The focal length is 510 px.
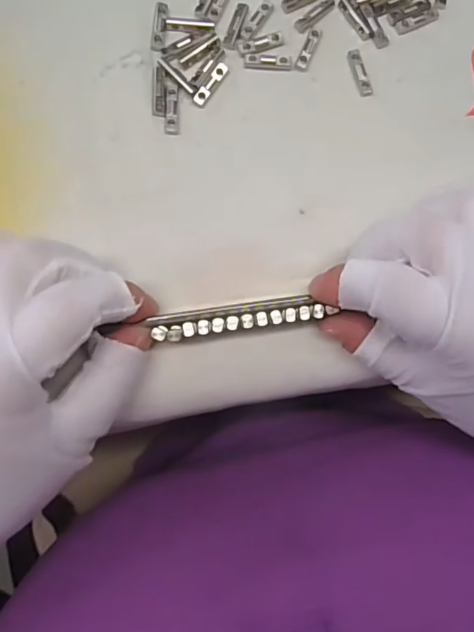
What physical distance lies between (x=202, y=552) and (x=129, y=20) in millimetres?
234

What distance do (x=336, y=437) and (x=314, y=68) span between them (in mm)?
192

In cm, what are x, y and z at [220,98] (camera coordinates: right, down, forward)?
(-0.8, -10.5, 23.5)

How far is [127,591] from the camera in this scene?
21.3cm

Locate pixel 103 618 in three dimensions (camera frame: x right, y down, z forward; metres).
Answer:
(-0.045, 0.104, 0.208)

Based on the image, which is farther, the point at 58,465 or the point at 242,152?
the point at 242,152

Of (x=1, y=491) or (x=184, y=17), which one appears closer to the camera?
(x=1, y=491)

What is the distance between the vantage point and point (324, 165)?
0.233m

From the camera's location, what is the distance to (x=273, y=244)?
0.235 metres

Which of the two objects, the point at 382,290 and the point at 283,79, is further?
the point at 283,79

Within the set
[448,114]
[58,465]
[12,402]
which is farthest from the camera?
[448,114]

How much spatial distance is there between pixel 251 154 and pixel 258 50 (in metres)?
0.052

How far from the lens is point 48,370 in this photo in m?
0.186

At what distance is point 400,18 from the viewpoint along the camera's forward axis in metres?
0.232

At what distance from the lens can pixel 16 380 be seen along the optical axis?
0.589ft

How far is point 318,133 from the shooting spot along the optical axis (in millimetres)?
234

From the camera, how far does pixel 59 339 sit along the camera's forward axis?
186 millimetres

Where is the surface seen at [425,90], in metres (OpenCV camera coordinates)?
(0.094, -0.112, 0.233)

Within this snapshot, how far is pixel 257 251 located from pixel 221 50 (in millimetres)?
100

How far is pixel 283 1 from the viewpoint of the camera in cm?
23.2

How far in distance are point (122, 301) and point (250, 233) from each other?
0.068 m

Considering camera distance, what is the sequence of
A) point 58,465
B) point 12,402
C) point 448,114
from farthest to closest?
1. point 448,114
2. point 58,465
3. point 12,402

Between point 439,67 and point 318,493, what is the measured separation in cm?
21.0
